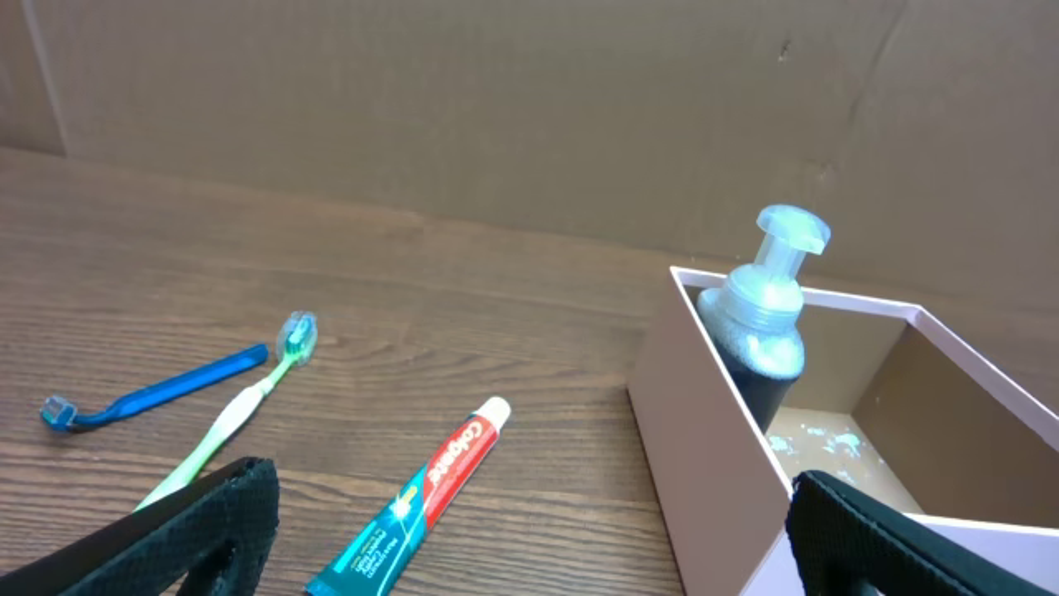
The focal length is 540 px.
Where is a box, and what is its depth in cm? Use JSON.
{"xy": [905, 416], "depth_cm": 35.9}
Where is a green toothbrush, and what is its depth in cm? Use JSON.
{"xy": [295, 341], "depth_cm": 34.8}
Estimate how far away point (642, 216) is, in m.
0.609
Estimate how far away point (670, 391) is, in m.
0.312
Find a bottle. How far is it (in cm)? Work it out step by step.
Location: (748, 308)
Edge pixels: (697, 302), (794, 322)
Apparent span = √((794 - 697)² + (322 - 302)²) = 99 px
Actual span ≈ 5.1 cm
Distance = focal length · actual span / apparent span = 540 · 5.1 / 99 = 27.8 cm
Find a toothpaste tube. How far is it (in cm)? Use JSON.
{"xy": [366, 570], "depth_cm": 23.7}
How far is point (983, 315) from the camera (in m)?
0.646
